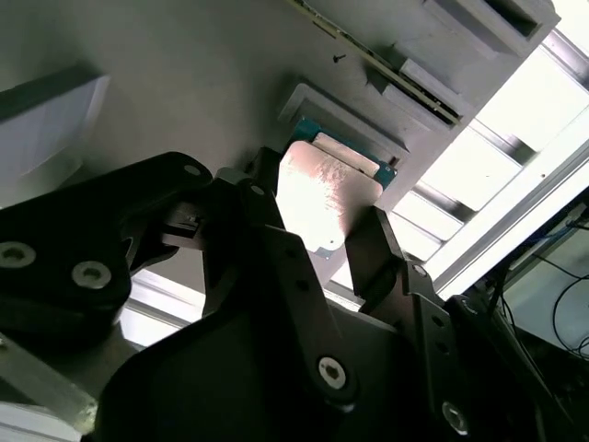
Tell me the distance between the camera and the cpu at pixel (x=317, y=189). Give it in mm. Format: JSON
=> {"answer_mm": 146}
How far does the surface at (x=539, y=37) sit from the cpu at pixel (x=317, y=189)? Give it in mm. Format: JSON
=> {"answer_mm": 92}
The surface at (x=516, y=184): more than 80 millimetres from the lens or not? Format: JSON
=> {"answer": true}
